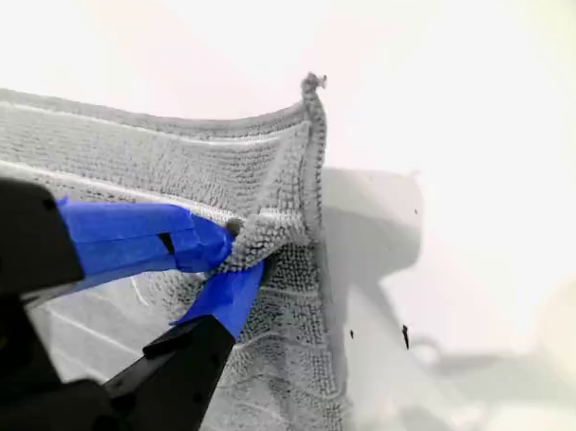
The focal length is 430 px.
| depth to the point at <467, 108> | 6 inches |
| sensor-to-point at <408, 7> distance | 6 inches |
| front-most of the point at <501, 120>, the point at <385, 187> | the point at <501, 120> |
| closest between the point at <37, 9> and the point at <454, 220> | the point at <454, 220> |
| distance the point at <408, 7> to the point at <501, 120> | 2 inches |
| the point at <463, 426> depth from viewpoint | 6 inches |
| est. distance the point at <454, 220> to the point at <385, 187> | 1 inch |
